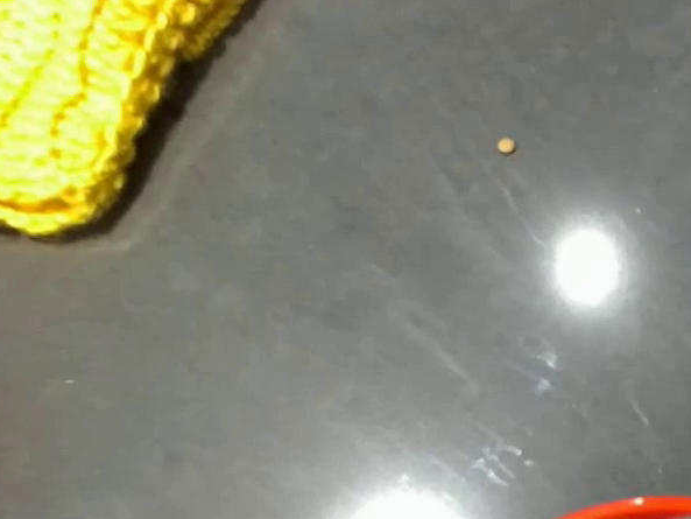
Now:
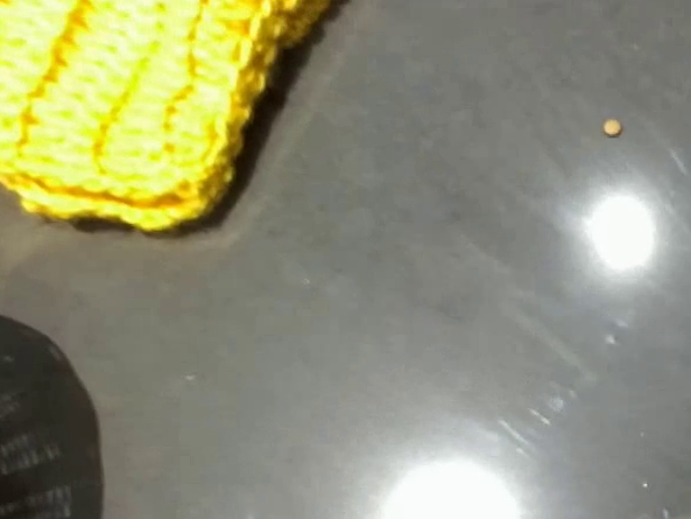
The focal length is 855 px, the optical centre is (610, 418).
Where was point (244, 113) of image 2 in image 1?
[137, 122]
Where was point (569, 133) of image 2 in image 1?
[464, 151]
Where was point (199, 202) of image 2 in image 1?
[87, 208]
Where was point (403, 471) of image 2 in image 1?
[283, 476]
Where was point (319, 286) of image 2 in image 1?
[207, 293]
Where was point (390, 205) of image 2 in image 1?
[283, 216]
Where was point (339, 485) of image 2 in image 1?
[216, 490]
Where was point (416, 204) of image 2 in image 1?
[309, 215]
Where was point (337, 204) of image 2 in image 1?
[229, 214]
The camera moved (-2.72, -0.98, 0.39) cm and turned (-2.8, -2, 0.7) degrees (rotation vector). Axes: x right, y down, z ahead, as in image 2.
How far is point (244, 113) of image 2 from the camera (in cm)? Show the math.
Match in image 1: (137, 122)
Lens distortion: small
With the camera's turn undone = (137, 122) rotated by (2.8, 2, -0.7) degrees = (163, 86)
Disparity in x = 163 - 244 = -81 px
Pixels from centre = 163 - 610 = -447 px
Depth = (focal length * move right - pixels from centre * move ahead) / disparity = (855 * (-2.72) - (-447) * 0.39) / (-81) = (-2325.6 - (-174.33)) / (-81) = -2151.27 / (-81) = 26.6 cm
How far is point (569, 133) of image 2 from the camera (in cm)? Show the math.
Match in image 1: (464, 151)
Lens distortion: small
With the camera's turn undone = (464, 151) rotated by (2.8, 2, -0.7) degrees = (489, 108)
Disparity in x = 489 - 569 = -80 px
Pixels from centre = 489 - 610 = -121 px
Depth = (focal length * move right - pixels from centre * move ahead) / disparity = (855 * (-2.72) - (-121) * 0.39) / (-80) = (-2325.6 - (-47.19)) / (-80) = -2278.41 / (-80) = 28.5 cm
